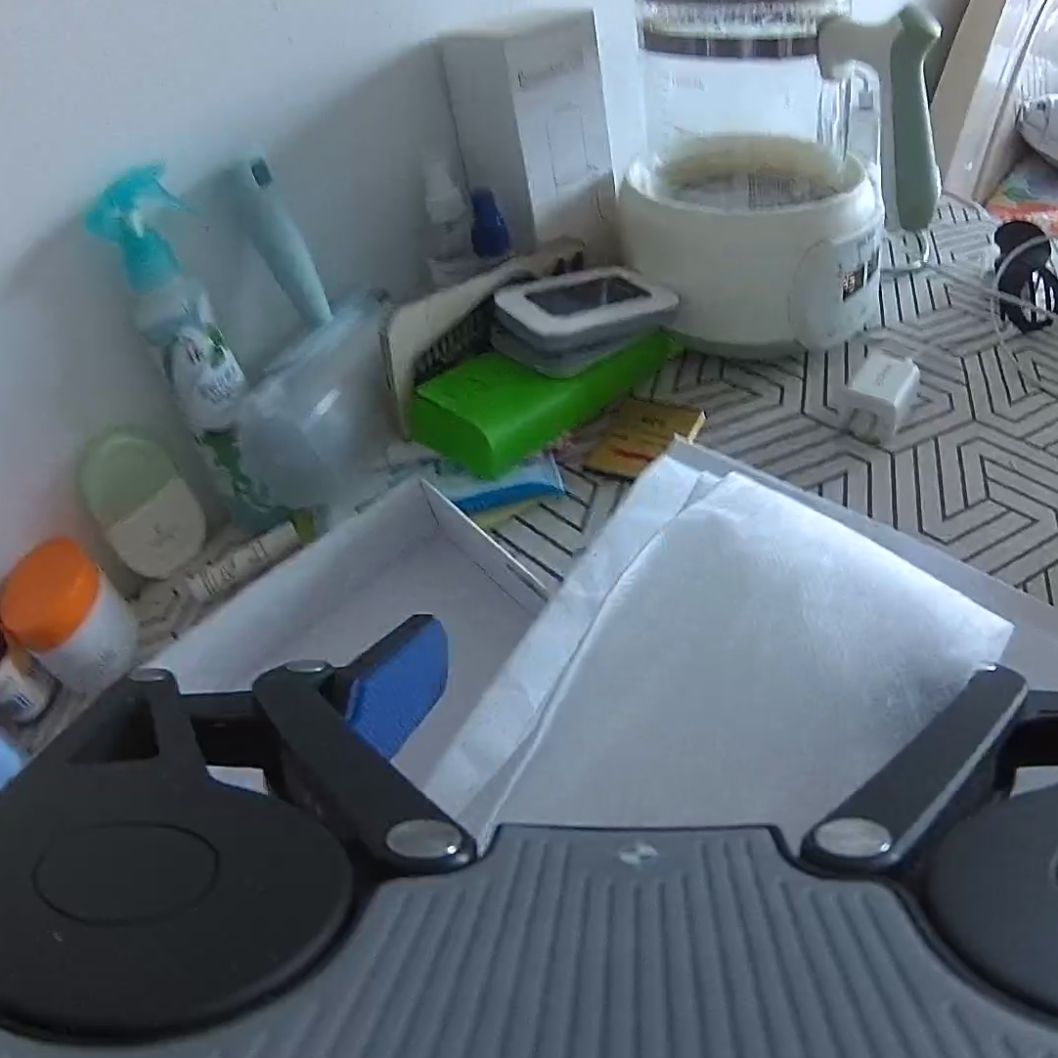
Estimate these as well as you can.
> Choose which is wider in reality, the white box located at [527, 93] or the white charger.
white box
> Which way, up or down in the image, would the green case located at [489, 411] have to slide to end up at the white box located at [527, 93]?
up
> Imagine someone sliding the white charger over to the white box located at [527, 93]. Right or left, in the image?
left
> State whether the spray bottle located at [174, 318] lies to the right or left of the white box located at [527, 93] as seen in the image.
left
